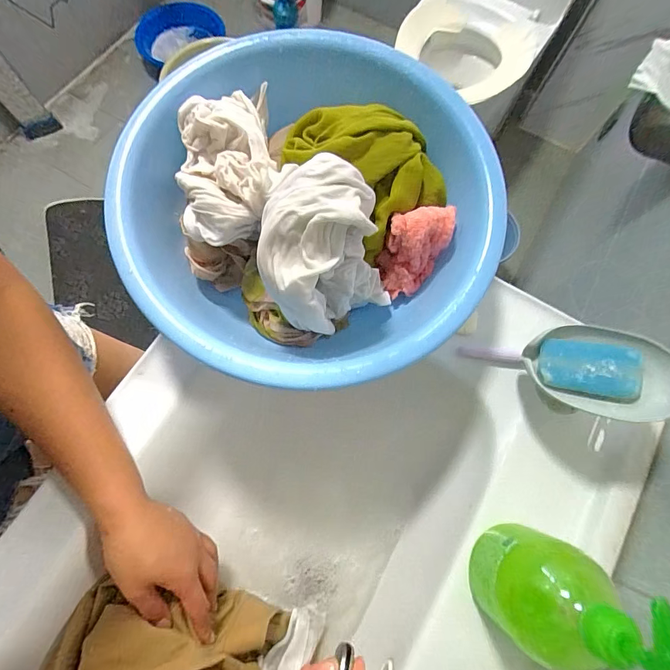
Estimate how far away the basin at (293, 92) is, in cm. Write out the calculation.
Edges: (104, 212), (508, 214)
True span ≈ 38.0 cm
Span in the image = sqrt((508 - 104)^2 + (214 - 212)^2) = 404 px
Focal length ≈ 380 px
Depth = focal length * true span / span in the image = 380 * 38.0 / 404 = 35.7 cm
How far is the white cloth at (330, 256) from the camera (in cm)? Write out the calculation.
Edges: (322, 153), (322, 335)
True span ≈ 15.8 cm
Span in the image = 335 - 153 = 182 px
Depth = focal length * true span / span in the image = 380 * 15.8 / 182 = 33.0 cm
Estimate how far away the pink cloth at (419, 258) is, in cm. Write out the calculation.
Edges: (426, 206), (393, 300)
True span ≈ 9.9 cm
Span in the image = sqrt((426 - 393)^2 + (300 - 206)^2) = 100 px
Depth = focal length * true span / span in the image = 380 * 9.9 / 100 = 37.6 cm
